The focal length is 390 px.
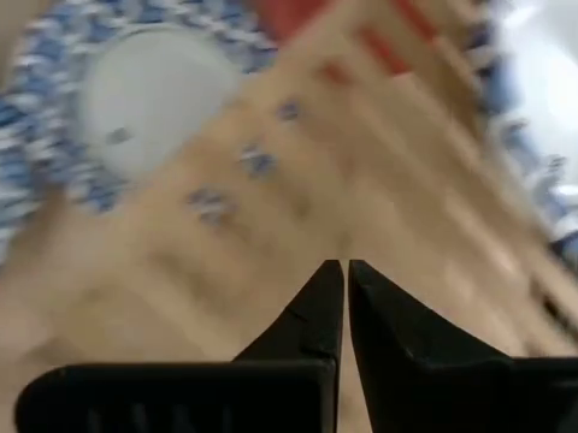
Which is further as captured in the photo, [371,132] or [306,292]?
[371,132]

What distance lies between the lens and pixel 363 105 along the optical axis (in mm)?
179

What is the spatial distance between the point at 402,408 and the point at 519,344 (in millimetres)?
150

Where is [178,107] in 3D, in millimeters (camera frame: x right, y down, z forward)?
(-88, -88, 321)

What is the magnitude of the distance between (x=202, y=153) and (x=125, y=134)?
0.180m

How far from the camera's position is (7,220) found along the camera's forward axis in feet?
0.809

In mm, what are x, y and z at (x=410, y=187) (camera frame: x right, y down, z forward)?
(56, -14, 178)

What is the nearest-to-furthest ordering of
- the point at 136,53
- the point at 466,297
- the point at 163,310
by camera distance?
the point at 163,310
the point at 466,297
the point at 136,53

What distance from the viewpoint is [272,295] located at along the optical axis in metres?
0.164

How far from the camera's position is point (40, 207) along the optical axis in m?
0.292

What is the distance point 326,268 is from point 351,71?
115mm

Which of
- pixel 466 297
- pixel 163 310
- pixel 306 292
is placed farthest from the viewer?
pixel 466 297

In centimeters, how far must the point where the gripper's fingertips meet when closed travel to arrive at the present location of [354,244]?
6.4

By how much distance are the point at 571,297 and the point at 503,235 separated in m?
0.051

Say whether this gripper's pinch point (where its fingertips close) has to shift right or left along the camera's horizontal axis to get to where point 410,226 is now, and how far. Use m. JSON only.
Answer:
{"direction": "right", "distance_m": 0.038}

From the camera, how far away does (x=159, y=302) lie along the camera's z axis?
0.504 ft

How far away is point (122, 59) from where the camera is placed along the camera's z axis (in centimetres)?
30.8

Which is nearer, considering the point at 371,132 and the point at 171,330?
the point at 171,330

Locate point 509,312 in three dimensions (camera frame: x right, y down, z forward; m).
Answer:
(0.106, 0.046, 0.180)

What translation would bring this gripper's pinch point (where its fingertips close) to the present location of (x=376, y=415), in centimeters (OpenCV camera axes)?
(0.0, 2.2, -3.0)

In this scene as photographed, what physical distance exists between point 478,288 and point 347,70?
0.387 ft

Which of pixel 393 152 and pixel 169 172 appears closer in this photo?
pixel 169 172

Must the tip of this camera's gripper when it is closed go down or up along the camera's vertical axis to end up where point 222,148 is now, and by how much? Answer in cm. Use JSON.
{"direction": "up", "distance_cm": 4.6}

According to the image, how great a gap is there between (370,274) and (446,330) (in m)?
0.029

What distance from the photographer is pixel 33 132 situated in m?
0.260

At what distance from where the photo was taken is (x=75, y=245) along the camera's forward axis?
0.971 ft

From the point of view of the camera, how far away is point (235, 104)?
0.543 ft
